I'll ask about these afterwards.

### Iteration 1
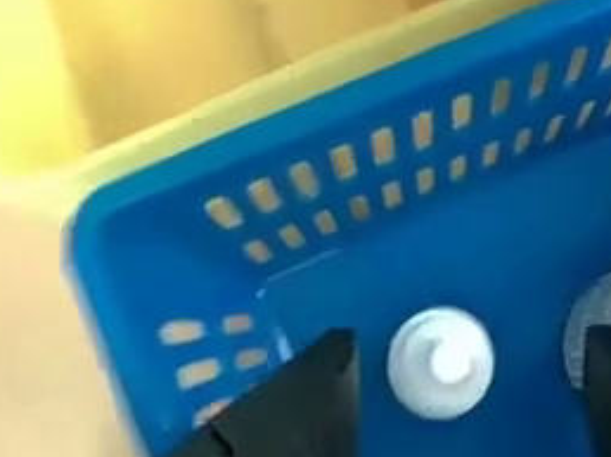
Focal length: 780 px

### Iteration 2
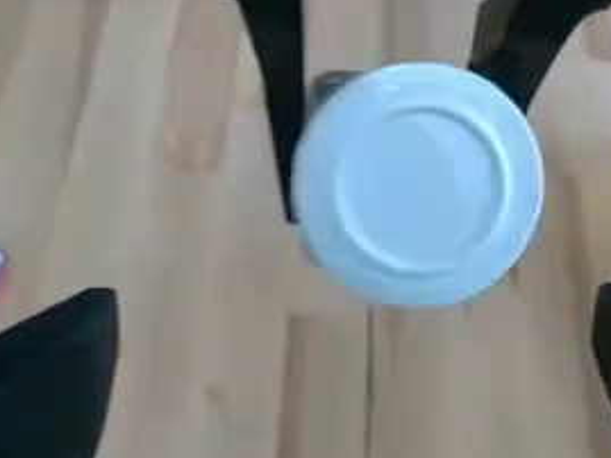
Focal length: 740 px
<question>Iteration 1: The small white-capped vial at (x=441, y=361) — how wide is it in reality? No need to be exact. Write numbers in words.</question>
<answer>Eighteen millimetres.</answer>
